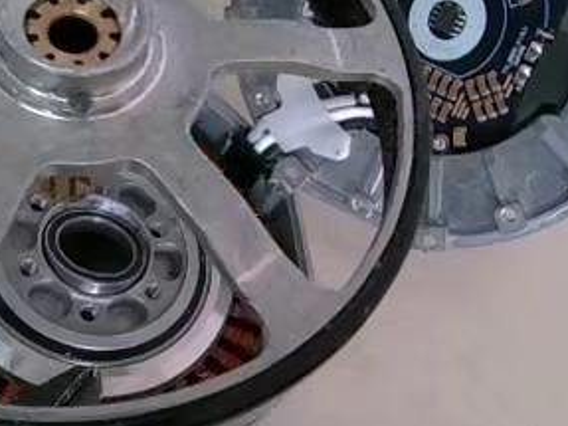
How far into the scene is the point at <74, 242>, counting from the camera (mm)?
148
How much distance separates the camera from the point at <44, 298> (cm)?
14.2
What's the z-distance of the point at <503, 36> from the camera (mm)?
157
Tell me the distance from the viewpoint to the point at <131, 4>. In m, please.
0.093
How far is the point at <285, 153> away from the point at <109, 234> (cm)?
4.1
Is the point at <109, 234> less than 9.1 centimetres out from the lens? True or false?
False
